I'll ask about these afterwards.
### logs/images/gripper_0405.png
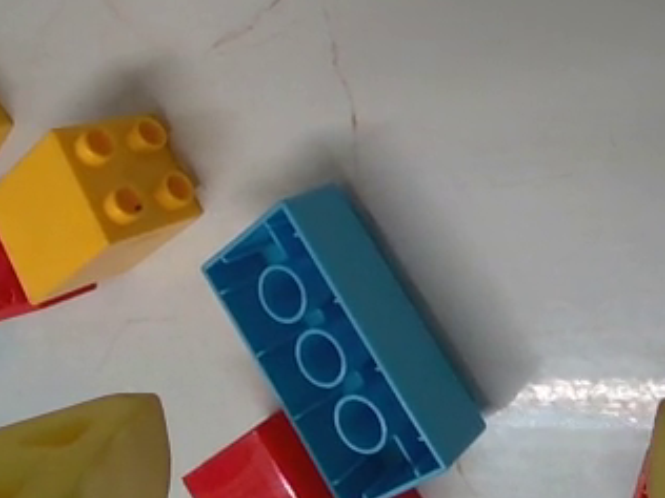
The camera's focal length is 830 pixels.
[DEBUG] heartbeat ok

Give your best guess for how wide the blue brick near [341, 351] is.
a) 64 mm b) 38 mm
b) 38 mm
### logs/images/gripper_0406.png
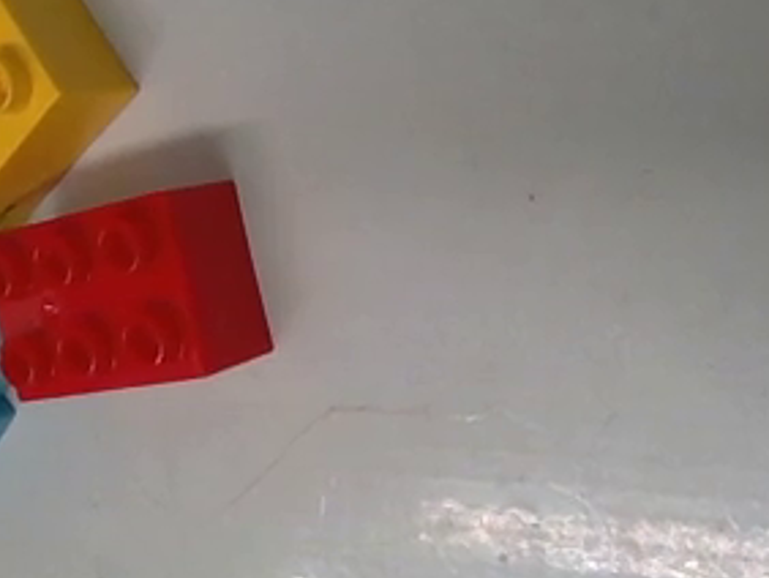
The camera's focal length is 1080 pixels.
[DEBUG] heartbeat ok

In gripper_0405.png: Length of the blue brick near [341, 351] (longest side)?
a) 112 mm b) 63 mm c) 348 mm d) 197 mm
b) 63 mm
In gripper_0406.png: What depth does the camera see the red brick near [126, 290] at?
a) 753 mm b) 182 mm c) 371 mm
b) 182 mm
